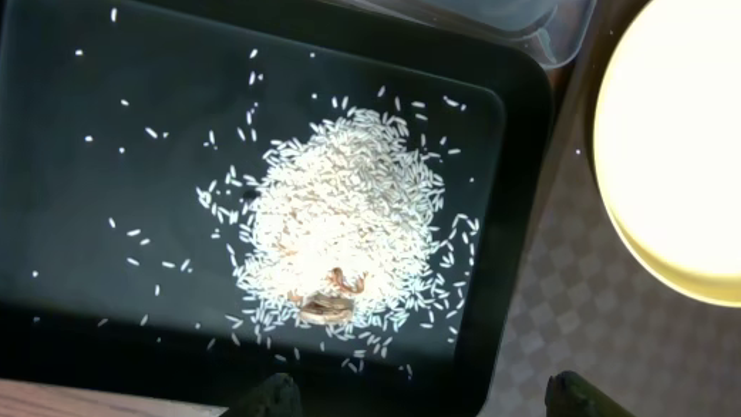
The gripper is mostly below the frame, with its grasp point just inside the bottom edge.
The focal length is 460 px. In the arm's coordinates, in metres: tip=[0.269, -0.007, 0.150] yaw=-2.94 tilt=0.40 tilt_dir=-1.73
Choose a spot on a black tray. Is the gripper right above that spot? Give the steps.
Black tray: pixel (64, 182)
Where the gripper would land: (376, 272)
Offset right in the image ≈ -0.152 m
Offset up in the image ≈ 0.045 m
Image right, in the arm's axes = (cos(yaw), sin(yaw)) = (cos(-2.94), sin(-2.94)) = (-0.980, -0.200)
Image up, in the arm's axes = (-sin(yaw), cos(yaw)) = (0.200, -0.980)
Move = offset right · image right + offset up · image up = -0.152 · (-0.980, -0.200) + 0.045 · (0.200, -0.980) = (0.158, -0.014) m
New position = tip + move = (0.269, -0.007) + (0.158, -0.014) = (0.427, -0.021) m
Distance to move = √(0.158² + (-0.014)²) = 0.159 m
Lined up (within 0.02 m)? 0.159 ≥ 0.02, so no
